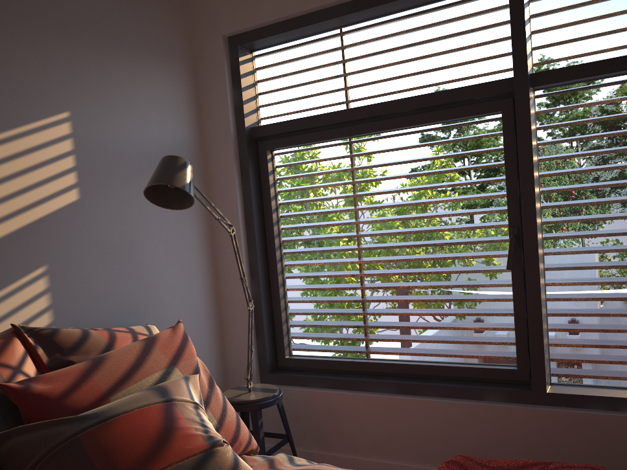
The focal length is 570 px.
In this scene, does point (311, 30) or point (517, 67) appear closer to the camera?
point (517, 67)

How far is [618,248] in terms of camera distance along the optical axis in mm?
2431

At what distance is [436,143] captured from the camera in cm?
279

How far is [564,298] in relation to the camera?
8.34 ft

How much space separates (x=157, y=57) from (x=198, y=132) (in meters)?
0.44

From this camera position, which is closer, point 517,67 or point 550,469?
point 550,469

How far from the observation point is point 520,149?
248cm

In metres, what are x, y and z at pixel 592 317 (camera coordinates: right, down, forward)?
(1.22, 0.36, 2.49)

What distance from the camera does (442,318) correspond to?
2.82 meters

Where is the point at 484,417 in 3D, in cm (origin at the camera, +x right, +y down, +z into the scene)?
(78, 83, 257)

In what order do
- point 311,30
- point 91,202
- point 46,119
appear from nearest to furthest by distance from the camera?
point 46,119
point 91,202
point 311,30

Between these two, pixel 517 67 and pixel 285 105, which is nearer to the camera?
pixel 517 67

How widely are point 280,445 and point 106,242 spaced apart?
50.1 inches

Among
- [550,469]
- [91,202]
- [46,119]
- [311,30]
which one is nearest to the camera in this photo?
[550,469]

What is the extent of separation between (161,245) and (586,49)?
7.02 feet

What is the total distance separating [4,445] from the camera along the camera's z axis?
1.58m

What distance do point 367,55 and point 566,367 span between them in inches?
69.8

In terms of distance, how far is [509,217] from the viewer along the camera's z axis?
260 cm

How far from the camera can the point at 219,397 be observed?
6.78 ft

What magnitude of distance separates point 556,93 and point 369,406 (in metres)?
1.70

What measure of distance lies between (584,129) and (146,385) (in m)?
2.05

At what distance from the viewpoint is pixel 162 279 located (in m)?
2.90

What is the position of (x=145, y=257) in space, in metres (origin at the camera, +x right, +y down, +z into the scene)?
(-0.82, 0.11, 2.81)
